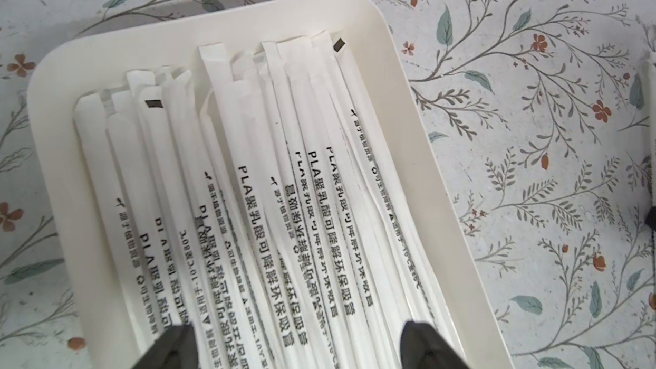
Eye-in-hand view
Is the straws at <265, 186> positioned to the left or right of the gripper in this frame? Answer: My answer: left.
Is the fingertip distance to the box at <46, 91> shorter than 0.3 meters? Yes or no? Answer: yes
Along the approach direction, how far is the straws at <265, 186> past the fingertips (m)? Answer: The straws at <265, 186> is 0.104 meters ahead.
